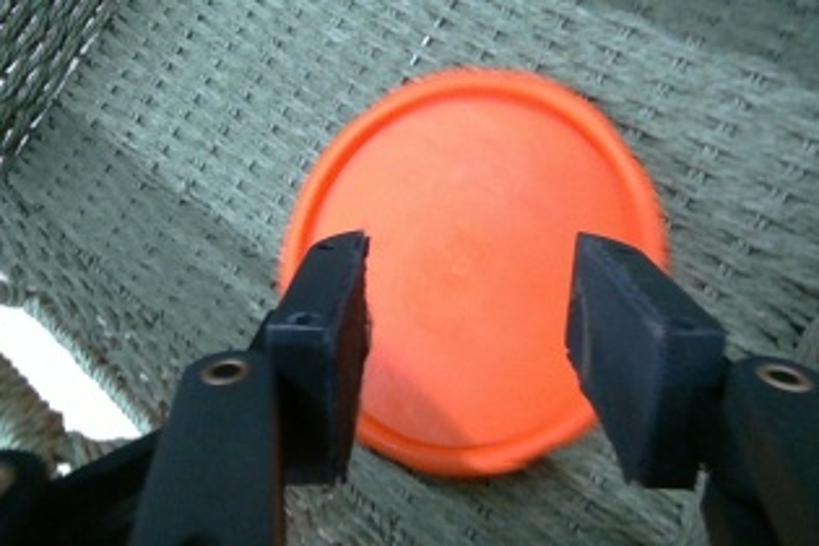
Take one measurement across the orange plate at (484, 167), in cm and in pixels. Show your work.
Real size ≈ 14.8 cm
Edge pixels: (395, 91), (569, 440)
Apparent size = √((569 − 395)² + (440 − 91)²) = 390 px
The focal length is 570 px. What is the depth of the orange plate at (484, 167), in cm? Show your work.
Depth = focal length × real size ÷ apparent size = 570 × 14.8 ÷ 390 = 21.6 cm
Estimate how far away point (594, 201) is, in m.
0.203
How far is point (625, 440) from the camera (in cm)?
8.0
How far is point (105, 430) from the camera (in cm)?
27.5
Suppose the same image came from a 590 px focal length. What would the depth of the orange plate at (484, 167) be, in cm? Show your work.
Depth = focal length × real size ÷ apparent size = 590 × 14.8 ÷ 390 = 22.4 cm
